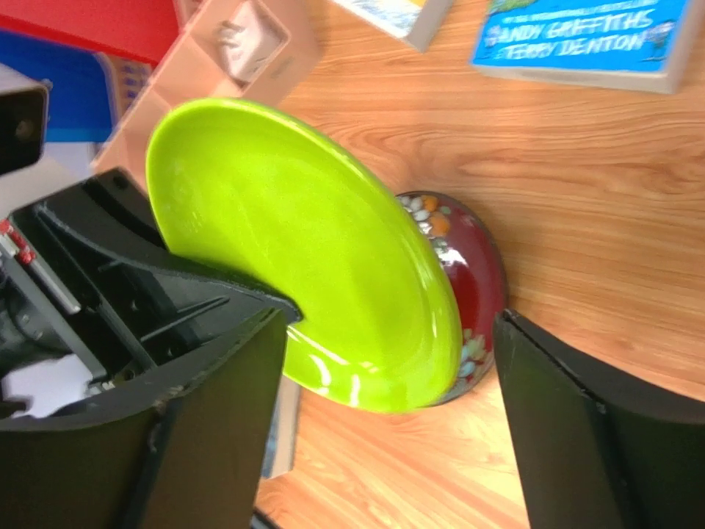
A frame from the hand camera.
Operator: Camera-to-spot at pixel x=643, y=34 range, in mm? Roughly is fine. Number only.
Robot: 243
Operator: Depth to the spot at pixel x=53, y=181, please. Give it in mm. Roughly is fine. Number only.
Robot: 248
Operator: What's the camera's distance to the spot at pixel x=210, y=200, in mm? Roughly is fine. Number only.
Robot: 203
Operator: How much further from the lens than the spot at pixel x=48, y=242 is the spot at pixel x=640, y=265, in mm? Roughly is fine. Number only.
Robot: 45
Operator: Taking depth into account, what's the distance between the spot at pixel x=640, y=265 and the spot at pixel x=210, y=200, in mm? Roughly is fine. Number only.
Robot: 236
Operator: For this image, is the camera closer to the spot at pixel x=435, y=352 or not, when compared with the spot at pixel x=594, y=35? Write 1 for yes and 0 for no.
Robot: 1
